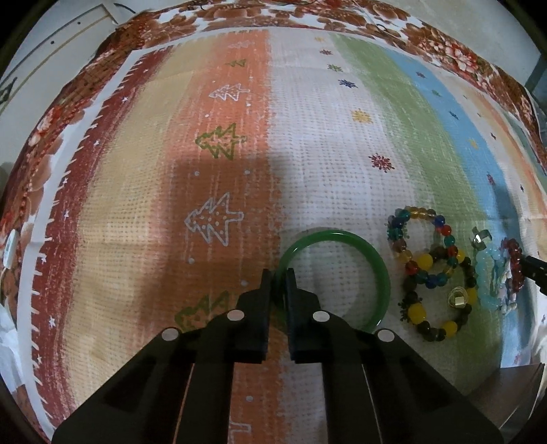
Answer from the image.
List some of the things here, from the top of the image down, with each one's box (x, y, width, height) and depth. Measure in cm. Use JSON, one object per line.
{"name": "colorful beaded bracelet", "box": [387, 206, 78, 83], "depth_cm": 11.7}
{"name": "colorful beaded bracelet", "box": [399, 256, 78, 86], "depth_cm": 10.9}

